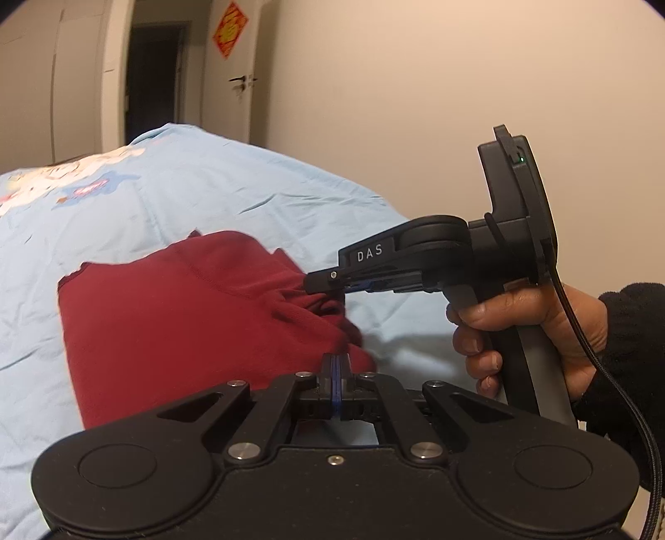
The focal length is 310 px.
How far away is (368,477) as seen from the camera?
2.06 inches

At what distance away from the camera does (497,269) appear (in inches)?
6.16

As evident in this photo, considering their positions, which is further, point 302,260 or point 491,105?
point 491,105

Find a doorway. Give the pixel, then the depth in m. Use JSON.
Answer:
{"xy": [154, 83], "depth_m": 2.953}

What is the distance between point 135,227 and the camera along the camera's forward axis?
437mm

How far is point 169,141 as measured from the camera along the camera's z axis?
3.484 feet

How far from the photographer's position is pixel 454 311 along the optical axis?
0.19 m

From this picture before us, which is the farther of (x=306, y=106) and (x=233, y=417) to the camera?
(x=306, y=106)

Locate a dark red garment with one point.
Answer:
(187, 316)

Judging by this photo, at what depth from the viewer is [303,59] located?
6.001 ft

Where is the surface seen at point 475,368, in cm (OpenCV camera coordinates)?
(8.7, 5.1, 17.7)

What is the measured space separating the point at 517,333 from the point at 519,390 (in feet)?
0.12

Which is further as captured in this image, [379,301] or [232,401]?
[379,301]

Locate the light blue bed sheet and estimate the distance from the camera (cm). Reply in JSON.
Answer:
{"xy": [208, 183], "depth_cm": 62.7}

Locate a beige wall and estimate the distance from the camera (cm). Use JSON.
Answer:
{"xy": [416, 125], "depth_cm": 138.8}

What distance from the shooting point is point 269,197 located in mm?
551

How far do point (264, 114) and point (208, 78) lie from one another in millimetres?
709

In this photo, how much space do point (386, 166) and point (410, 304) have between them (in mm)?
1467

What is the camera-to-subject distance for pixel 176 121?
11.309ft

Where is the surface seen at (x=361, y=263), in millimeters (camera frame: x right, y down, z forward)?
(15, -14, 184)

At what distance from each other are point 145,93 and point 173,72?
0.49m
